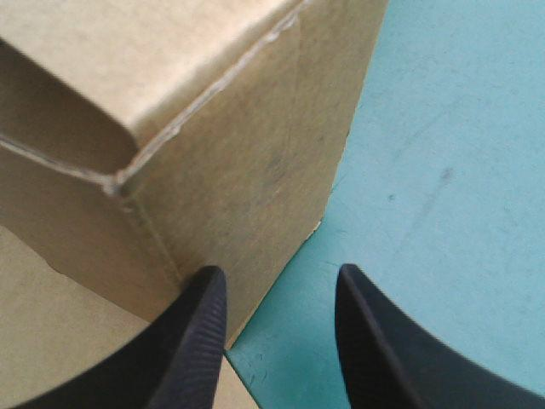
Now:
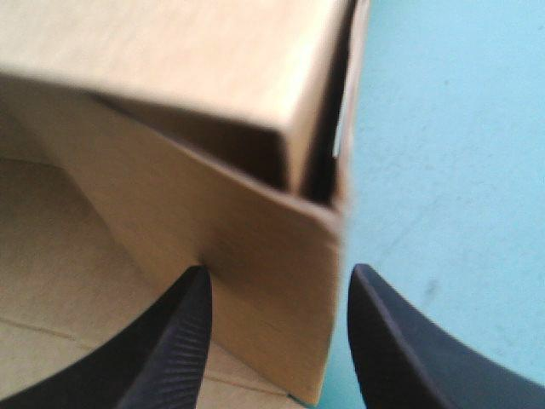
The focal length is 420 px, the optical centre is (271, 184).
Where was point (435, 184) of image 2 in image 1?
[458, 86]
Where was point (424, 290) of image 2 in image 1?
[439, 176]
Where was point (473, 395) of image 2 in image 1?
on the gripper
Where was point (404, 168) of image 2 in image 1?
[430, 70]
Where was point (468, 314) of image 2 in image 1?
[478, 198]
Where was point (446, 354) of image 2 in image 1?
on the gripper
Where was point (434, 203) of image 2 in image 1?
[456, 102]
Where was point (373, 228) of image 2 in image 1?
[396, 122]
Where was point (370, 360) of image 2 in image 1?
on the gripper
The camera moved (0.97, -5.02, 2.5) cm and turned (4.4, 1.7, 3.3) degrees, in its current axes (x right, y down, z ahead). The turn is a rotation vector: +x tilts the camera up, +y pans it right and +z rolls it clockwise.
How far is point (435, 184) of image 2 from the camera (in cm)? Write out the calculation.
Match in image 1: (458, 86)
Lens distortion: small
With the camera's turn undone = (458, 86) rotated by (-4.4, -1.7, -3.3) degrees = (436, 111)
Disparity in y = 111 - 184 = -73 px
Pixels from centre = 111 - 184 = -73 px
Depth = (focal length * move down - pixels from centre * move ahead) / disparity = (420 * (-5.02) - (-73) * 2.5) / (-73) = (-2108.4 - (-182.5)) / (-73) = -1925.9 / (-73) = 26.4 cm
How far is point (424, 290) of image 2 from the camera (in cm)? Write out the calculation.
Match in image 1: (439, 176)
Lens distortion: small
With the camera's turn undone = (439, 176) rotated by (-4.4, -1.7, -3.3) degrees = (425, 199)
Disparity in y = 199 - 290 = -91 px
Pixels from centre = 199 - 184 = 15 px
Depth = (focal length * move down - pixels from centre * move ahead) / disparity = (420 * (-5.02) - 15 * 2.5) / (-91) = (-2108.4 - 37.5) / (-91) = -2145.9 / (-91) = 23.6 cm
